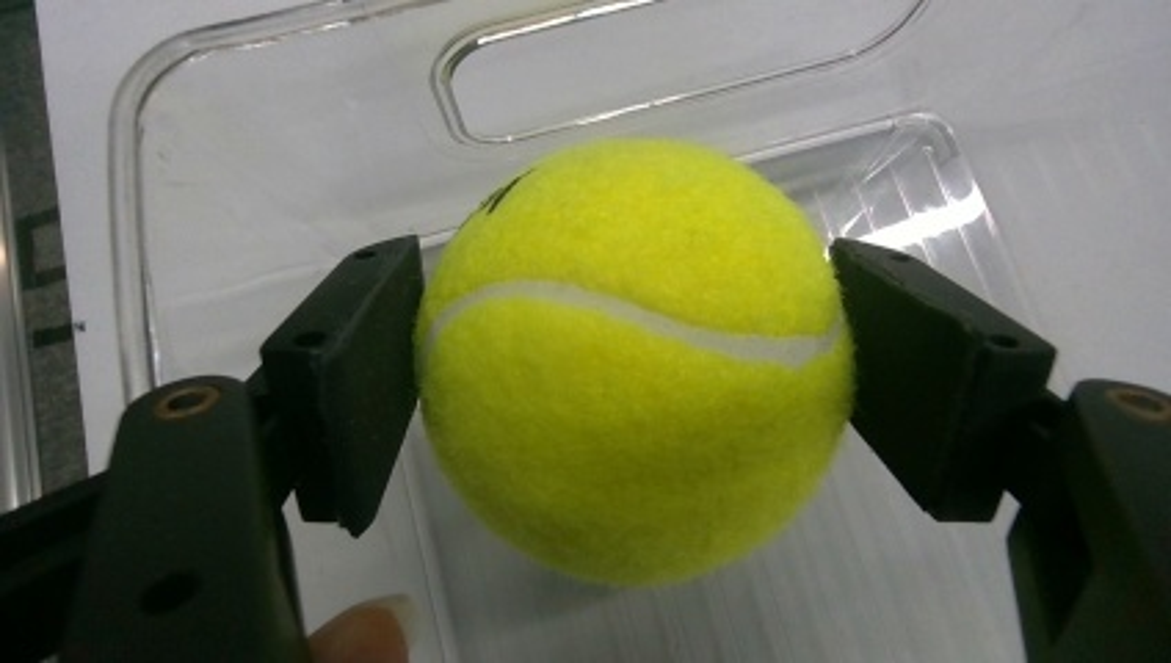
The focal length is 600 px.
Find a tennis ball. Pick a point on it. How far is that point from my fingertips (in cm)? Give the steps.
Where the fingertips would meet: at (612, 305), depth ≈ 10.8 cm
Tennis ball: at (636, 357), depth ≈ 7.6 cm
Forward = object depth - fingertip depth = 7.6 - 10.8 = -3.2 cm
Right of the fingertips ≈ 0.2 cm
Down from the fingertips ≈ 0.8 cm
Straight-line distance = √(forward² + right² + down²) = √((-3.2)² + 0.2² + 0.8²) = 3.3 cm
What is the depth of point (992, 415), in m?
0.077
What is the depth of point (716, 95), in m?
0.153
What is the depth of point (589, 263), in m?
0.079
